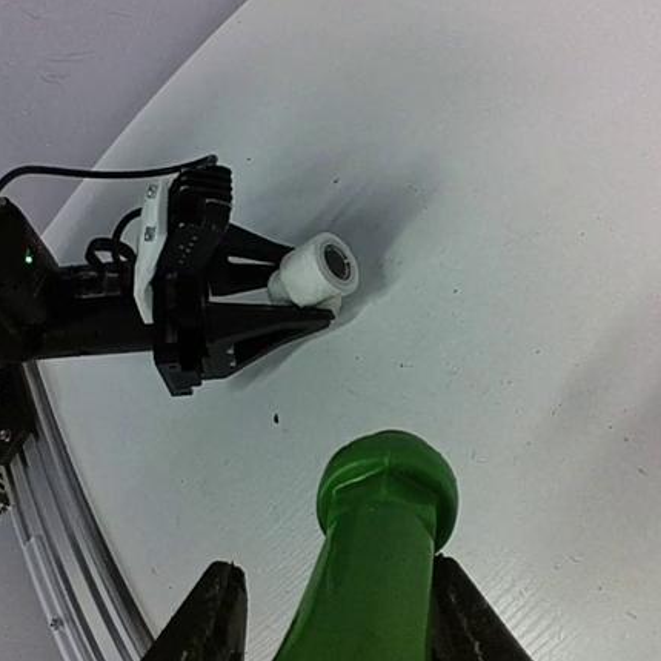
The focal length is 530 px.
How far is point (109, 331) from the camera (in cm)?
28.8
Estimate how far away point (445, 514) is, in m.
0.092
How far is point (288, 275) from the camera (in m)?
0.312
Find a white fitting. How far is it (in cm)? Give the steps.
Pixel: (318, 272)
Edges: (288, 253), (339, 298)
Span in pixels = √((339 − 288)² + (298 − 253)²) = 68 px
Actual span ≈ 4.0 cm
Depth = focal length × actual span ÷ span in pixels = 530 × 4.0 ÷ 68 = 31.2 cm
